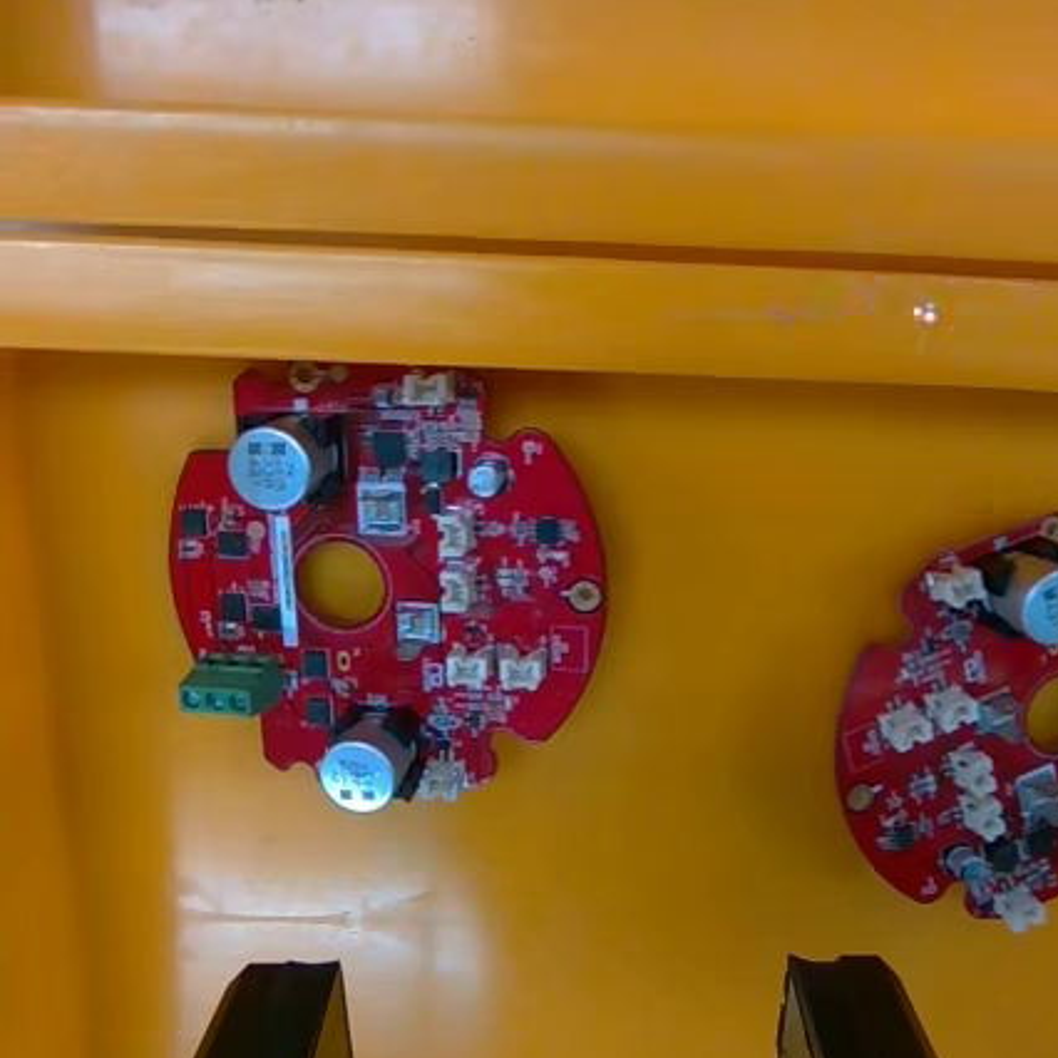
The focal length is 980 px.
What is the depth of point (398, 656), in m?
0.20
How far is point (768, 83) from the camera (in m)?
0.18
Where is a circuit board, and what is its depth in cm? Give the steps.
Location: (495, 584)
Opposite edges: (173, 565), (604, 596)
Span in pixels = sqrt((604 - 173)**2 + (596 - 565)**2) = 432 px
Physical span ~ 8.9 cm
Distance = focal length * physical span / span in pixels = 980 * 8.9 / 432 = 20.2 cm
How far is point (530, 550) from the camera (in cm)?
19.4
